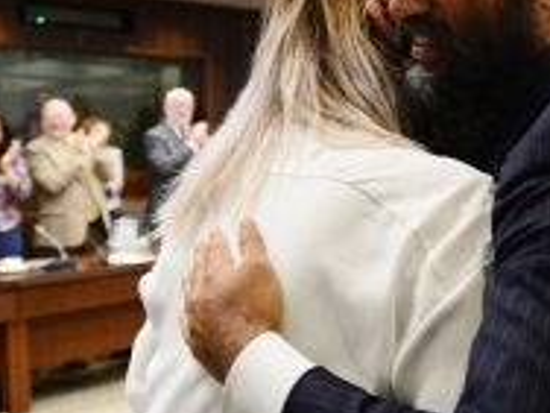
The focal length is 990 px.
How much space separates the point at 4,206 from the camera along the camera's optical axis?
20.7 feet

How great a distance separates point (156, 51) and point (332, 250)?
33.0ft

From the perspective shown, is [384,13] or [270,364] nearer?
[270,364]

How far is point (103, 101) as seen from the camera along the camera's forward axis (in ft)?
34.4

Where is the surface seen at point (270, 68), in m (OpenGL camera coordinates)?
(0.00, 0.13, -0.96)

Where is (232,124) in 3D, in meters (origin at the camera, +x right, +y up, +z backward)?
(-0.04, 0.08, -0.95)

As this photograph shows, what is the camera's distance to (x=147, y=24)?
10.6m

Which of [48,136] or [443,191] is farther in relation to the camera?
[48,136]

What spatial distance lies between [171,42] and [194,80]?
22.5 inches

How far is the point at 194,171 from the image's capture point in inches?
37.9

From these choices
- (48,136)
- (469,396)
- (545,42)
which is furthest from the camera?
(48,136)

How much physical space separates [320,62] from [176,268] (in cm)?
24

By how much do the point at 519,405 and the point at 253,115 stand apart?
1.34ft

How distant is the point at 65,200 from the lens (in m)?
7.11

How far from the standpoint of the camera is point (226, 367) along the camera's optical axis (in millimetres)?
752

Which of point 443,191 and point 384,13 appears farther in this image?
point 384,13

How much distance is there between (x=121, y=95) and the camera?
10.7 m

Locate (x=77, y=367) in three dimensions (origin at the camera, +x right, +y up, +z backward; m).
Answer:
(-1.19, -1.01, -6.61)

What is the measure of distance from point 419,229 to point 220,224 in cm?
18

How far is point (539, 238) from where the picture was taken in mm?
682

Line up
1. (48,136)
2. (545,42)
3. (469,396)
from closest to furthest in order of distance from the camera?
(469,396), (545,42), (48,136)

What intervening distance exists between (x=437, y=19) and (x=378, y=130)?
11 cm

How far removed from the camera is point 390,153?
81 centimetres
